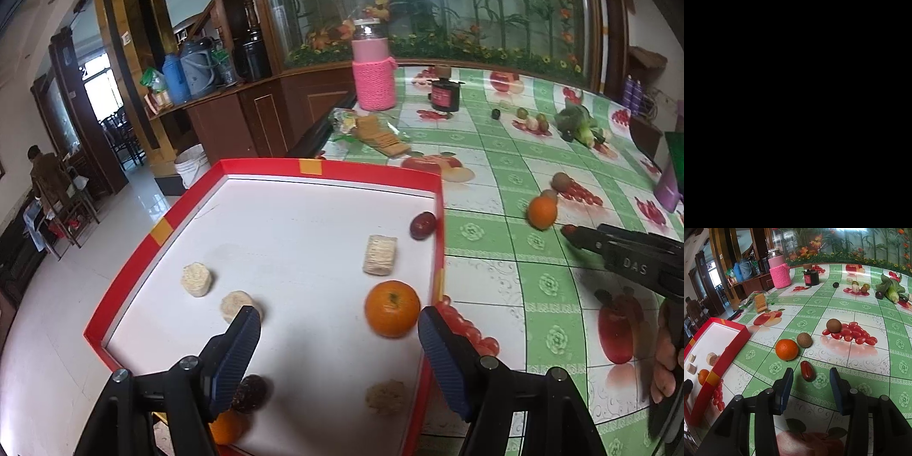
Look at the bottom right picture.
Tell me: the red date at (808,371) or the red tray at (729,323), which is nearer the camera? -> red date
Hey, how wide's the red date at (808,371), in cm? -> 1.7
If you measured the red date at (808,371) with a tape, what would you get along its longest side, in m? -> 0.029
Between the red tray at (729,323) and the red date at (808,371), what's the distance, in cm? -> 24.3
